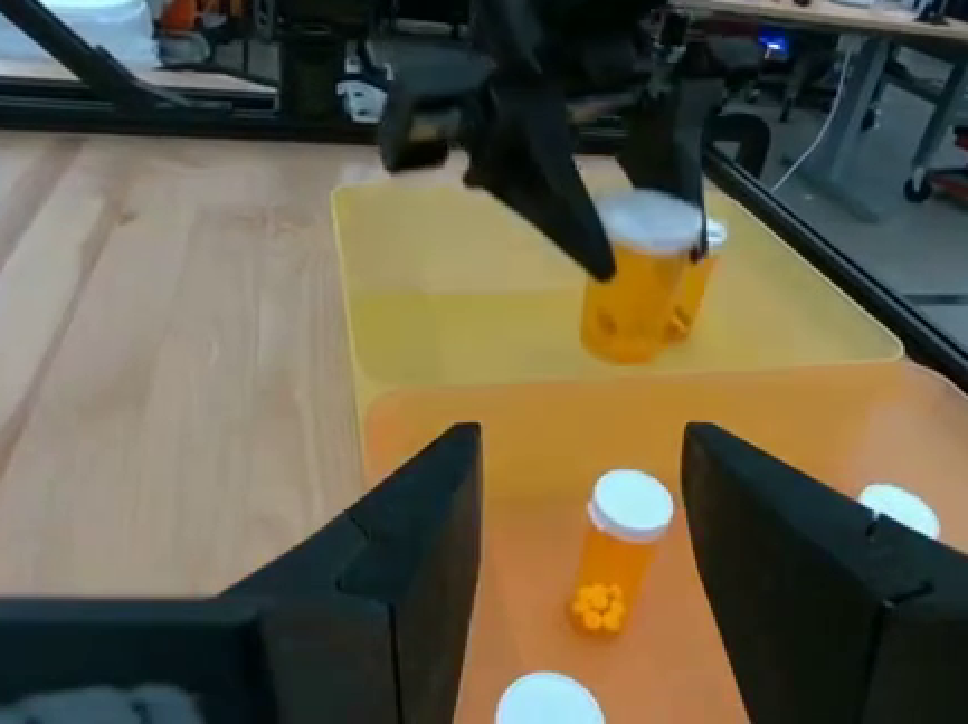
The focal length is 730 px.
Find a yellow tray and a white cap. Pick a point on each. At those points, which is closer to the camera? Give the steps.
Yellow tray: pixel (459, 284), depth ≈ 44.7 cm
White cap: pixel (629, 510), depth ≈ 23.3 cm
Comparison: 23.3 < 44.7
Closer: white cap
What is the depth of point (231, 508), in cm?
28.9
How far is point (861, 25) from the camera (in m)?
2.500
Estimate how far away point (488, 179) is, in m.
0.314
